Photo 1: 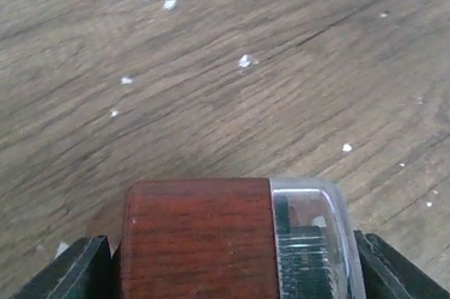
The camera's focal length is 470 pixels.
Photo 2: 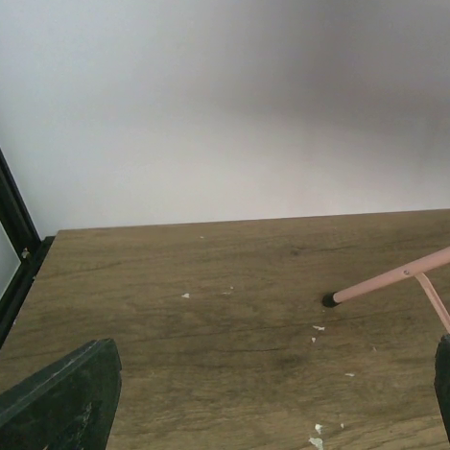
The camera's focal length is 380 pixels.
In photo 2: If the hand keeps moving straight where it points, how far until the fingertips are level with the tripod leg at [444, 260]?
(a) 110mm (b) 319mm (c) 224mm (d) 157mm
c

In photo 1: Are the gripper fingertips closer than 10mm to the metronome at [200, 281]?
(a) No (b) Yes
a

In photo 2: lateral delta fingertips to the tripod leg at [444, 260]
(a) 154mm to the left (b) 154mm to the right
b

